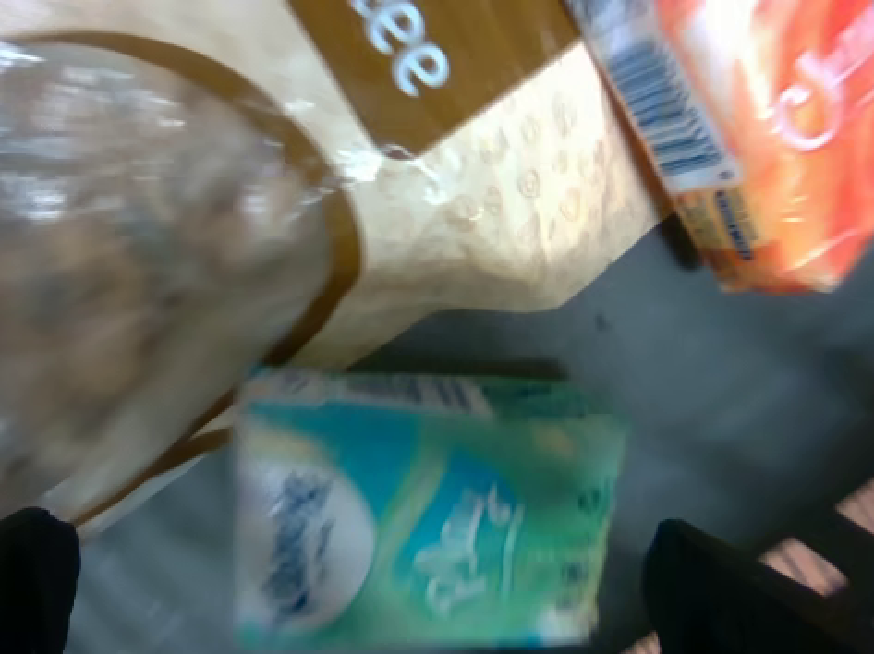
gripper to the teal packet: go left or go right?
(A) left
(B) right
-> B
